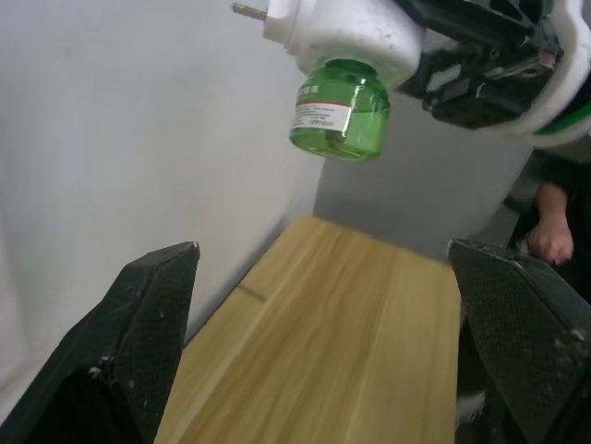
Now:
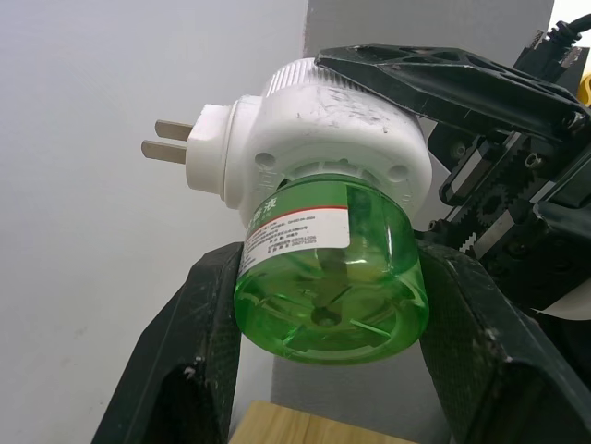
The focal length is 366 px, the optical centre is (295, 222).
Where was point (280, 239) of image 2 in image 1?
moved
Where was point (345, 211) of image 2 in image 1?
moved
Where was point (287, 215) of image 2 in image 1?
moved
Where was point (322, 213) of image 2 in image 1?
moved
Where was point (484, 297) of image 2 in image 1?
on the gripper
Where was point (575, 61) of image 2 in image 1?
out of view
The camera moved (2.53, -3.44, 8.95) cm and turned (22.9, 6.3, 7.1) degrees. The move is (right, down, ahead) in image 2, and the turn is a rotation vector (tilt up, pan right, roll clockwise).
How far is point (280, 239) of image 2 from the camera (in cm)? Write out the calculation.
In image 1: it moved, so can't triangulate
Estimated depth ≈ 7.4 cm
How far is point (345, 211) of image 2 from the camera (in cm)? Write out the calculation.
In image 1: it moved, so can't triangulate
Estimated depth ≈ 7.5 cm
